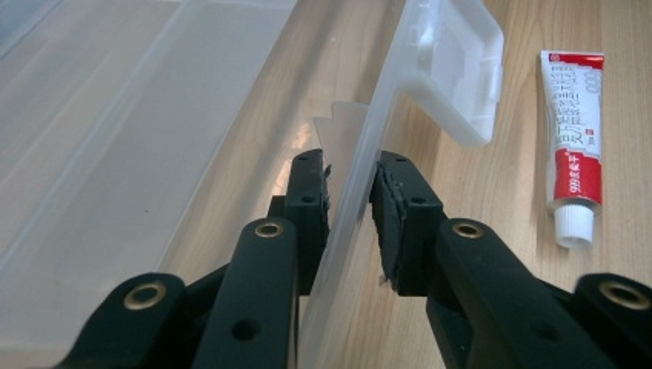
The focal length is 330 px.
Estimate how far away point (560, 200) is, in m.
0.15
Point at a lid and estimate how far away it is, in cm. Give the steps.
Pixel: (574, 216)
Edge pixels: (574, 205), (574, 248)
Apparent span = 248 − 205 = 43 px
Actual span ≈ 2.0 cm
Distance from the camera = focal length × actual span ÷ apparent span = 330 × 2.0 ÷ 43 = 15.3 cm
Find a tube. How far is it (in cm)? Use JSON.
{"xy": [571, 69], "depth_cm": 19.4}
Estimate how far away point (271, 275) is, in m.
0.06
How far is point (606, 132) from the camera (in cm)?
18.5
